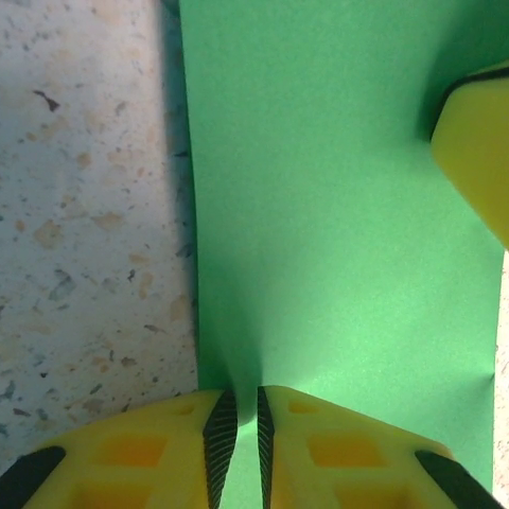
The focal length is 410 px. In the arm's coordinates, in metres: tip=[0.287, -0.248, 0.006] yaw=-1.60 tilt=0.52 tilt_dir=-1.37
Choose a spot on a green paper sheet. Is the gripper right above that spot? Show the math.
Green paper sheet: pixel (351, 269)
Spot straight below the gripper: (237, 405)
Gap right in the image: about 0.028 m
Gap up in the image: about 0.029 m
Image right, in the arm's axes = (cos(yaw), sin(yaw)) = (cos(-1.60), sin(-1.60)) = (-0.029, -1.000)
Image up, in the arm's axes = (-sin(yaw), cos(yaw)) = (1.000, -0.029)
Move = gap right * image right + gap up * image up = 0.028 * (-0.029, -1.000) + 0.029 * (1.000, -0.029) = (0.028, -0.029) m
Target = tip + move = (0.287, -0.248) + (0.028, -0.029) = (0.315, -0.277) m
Length of the move = sqrt(0.028^2 + (-0.029)^2) = 0.040 m
Lined up (within 0.02 m)? 0.040 >= 0.02, so no
